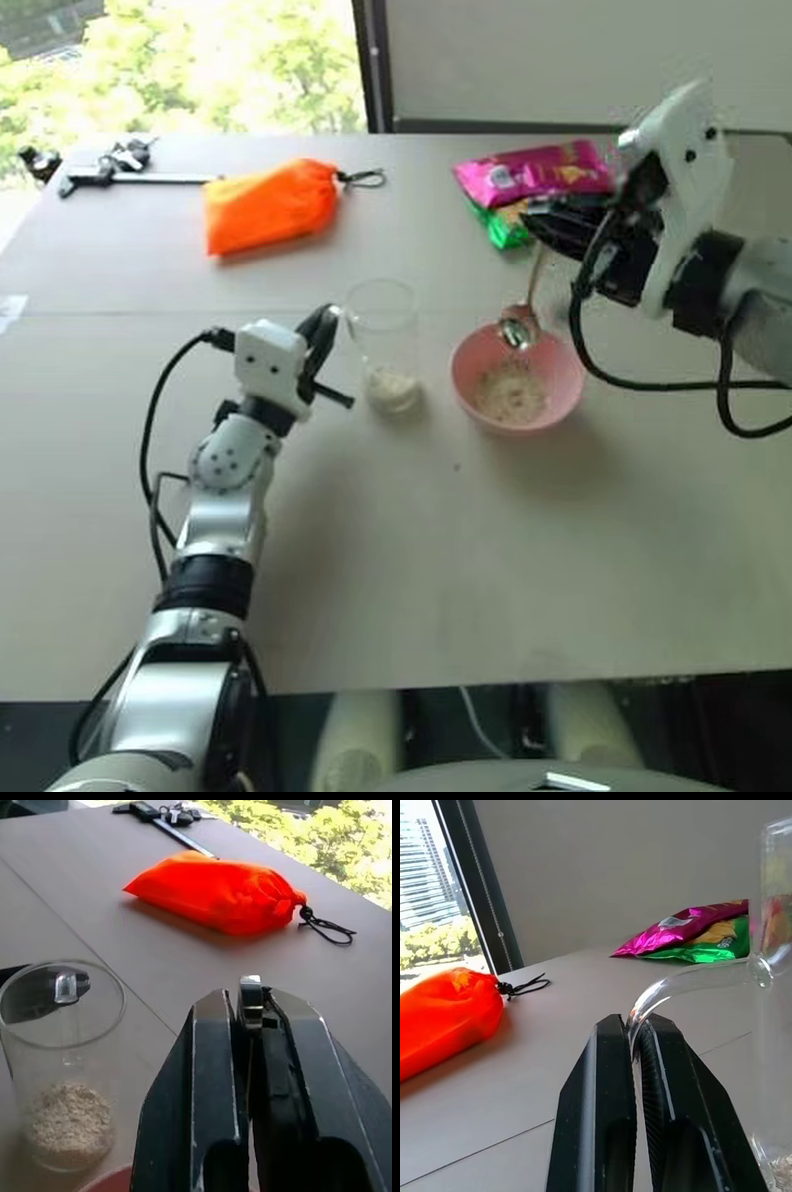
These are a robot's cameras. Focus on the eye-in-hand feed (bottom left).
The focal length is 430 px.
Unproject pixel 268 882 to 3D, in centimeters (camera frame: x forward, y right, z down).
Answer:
(52.2, 8.9, -14.0)

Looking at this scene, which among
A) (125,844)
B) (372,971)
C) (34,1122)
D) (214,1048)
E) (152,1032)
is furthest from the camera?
(125,844)

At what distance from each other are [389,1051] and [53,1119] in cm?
31.1

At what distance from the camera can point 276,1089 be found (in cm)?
6.6

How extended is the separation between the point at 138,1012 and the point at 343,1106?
34.8 cm

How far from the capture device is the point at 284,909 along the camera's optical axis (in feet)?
1.751

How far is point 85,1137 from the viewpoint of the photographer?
0.280 m

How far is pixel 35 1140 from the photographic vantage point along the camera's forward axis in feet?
0.910

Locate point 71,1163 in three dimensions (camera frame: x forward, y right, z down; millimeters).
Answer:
(283, -80, 108)

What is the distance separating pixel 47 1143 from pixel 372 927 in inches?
19.26

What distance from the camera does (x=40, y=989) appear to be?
0.250m

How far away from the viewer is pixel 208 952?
1.594 ft

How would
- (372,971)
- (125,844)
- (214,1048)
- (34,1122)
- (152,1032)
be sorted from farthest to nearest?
(125,844)
(372,971)
(152,1032)
(34,1122)
(214,1048)

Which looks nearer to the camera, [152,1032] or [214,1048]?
[214,1048]

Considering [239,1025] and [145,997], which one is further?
[145,997]

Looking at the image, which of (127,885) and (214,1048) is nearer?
(214,1048)

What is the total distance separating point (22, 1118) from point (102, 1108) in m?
0.048

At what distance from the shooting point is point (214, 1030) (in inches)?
2.96

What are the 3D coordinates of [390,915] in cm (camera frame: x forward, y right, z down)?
(61.6, 28.3, -11.7)

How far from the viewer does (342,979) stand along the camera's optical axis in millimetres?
484

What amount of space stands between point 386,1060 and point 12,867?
20.88 inches

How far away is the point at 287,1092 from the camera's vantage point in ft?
0.214
